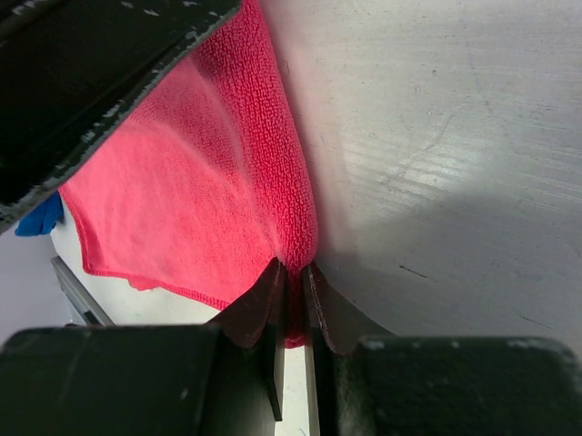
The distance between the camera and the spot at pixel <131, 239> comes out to 26 cm.
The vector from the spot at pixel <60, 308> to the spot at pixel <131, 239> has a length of 63 cm.
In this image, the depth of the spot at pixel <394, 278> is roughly 12 cm.
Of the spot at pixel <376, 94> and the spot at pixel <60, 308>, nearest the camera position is the spot at pixel <376, 94>.
